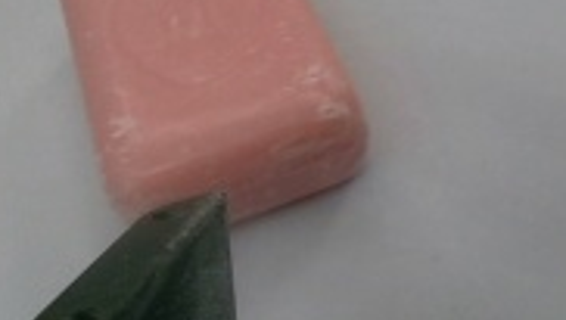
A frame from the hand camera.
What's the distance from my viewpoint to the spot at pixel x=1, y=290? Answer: The depth of the spot at pixel x=1, y=290 is 155 millimeters.
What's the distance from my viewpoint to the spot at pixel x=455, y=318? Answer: The depth of the spot at pixel x=455, y=318 is 128 millimeters.
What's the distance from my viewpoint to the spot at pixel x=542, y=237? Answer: The depth of the spot at pixel x=542, y=237 is 133 millimeters.
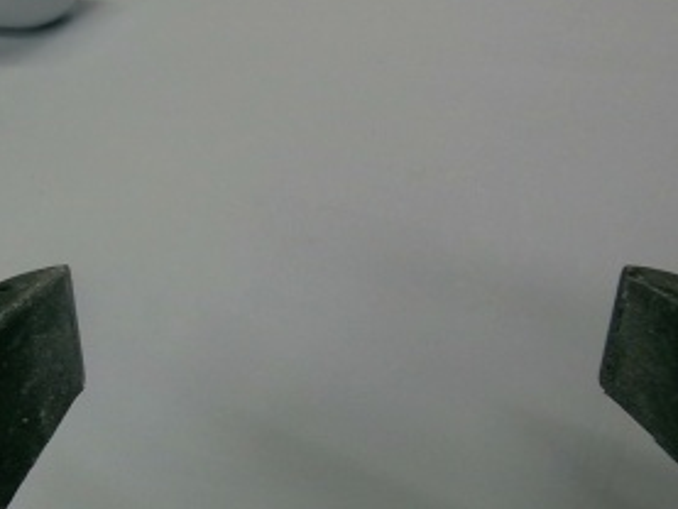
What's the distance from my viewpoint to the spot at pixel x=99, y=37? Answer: The depth of the spot at pixel x=99, y=37 is 306 millimeters.
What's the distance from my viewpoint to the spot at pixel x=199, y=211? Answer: The depth of the spot at pixel x=199, y=211 is 177 millimeters.
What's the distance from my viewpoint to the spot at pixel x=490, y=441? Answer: The depth of the spot at pixel x=490, y=441 is 111 millimeters.
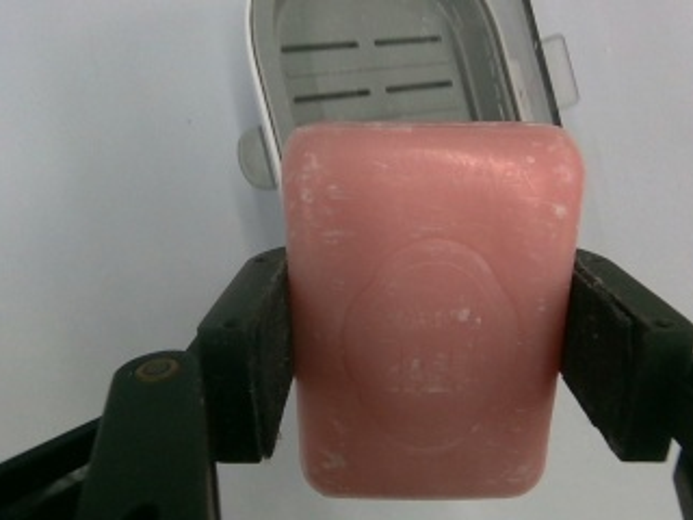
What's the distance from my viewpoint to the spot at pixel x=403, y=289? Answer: The depth of the spot at pixel x=403, y=289 is 80 millimeters.
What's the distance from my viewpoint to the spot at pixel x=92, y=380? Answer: The depth of the spot at pixel x=92, y=380 is 185 millimeters.
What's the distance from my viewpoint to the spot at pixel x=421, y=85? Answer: The depth of the spot at pixel x=421, y=85 is 166 millimeters.
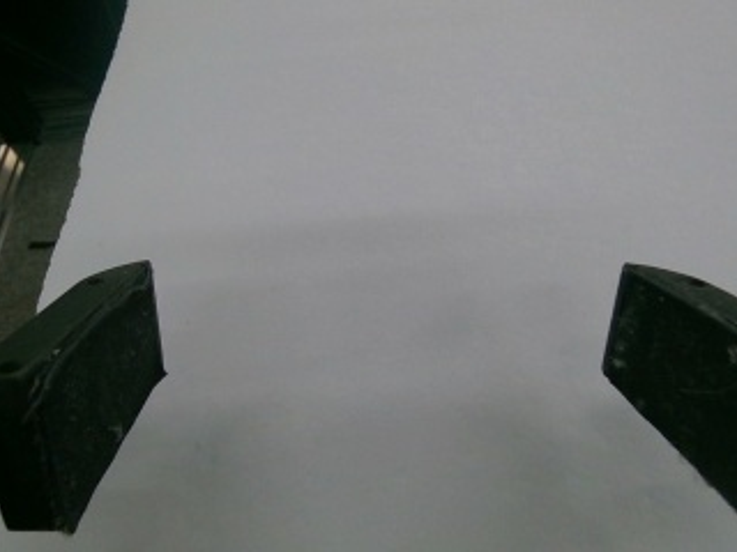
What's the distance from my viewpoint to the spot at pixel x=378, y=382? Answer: The depth of the spot at pixel x=378, y=382 is 148 millimeters.
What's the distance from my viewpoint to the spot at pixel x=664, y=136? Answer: The depth of the spot at pixel x=664, y=136 is 206 millimeters.
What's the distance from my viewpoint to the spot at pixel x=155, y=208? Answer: The depth of the spot at pixel x=155, y=208 is 192 millimeters.
